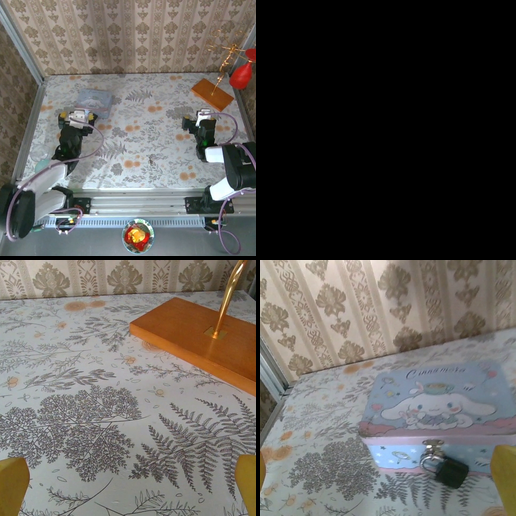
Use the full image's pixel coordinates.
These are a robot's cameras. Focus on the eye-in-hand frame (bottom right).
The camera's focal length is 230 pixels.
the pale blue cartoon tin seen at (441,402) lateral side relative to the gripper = right
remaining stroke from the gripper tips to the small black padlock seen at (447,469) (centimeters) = 11.0
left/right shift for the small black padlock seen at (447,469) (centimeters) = 8.0 right
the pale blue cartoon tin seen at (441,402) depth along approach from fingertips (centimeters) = 16.2
